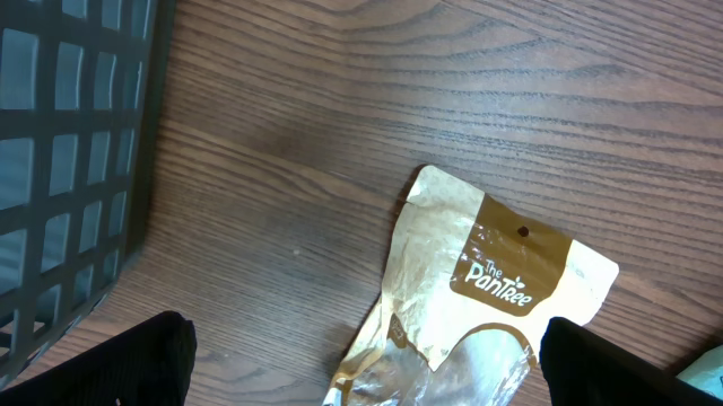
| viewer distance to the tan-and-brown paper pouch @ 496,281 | 22.8 centimetres |
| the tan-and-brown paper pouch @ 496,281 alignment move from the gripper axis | right 8.4 centimetres, down 7.1 centimetres |
